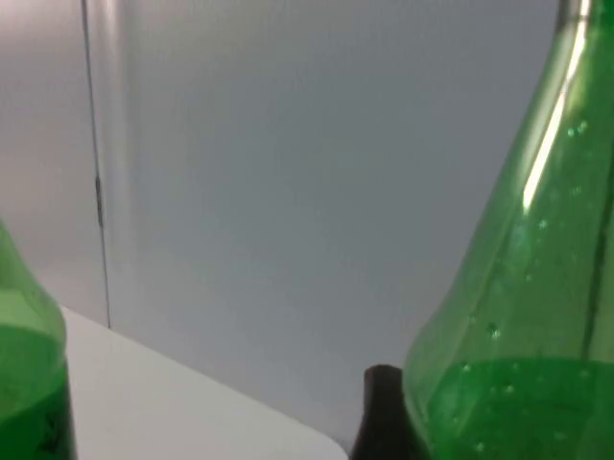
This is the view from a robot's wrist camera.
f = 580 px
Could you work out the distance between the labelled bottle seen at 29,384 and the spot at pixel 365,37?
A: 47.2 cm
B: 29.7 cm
A: 47.2 cm
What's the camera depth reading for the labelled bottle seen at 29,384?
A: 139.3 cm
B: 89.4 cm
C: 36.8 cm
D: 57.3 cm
D: 57.3 cm
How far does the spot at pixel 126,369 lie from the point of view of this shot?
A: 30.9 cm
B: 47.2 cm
B: 47.2 cm
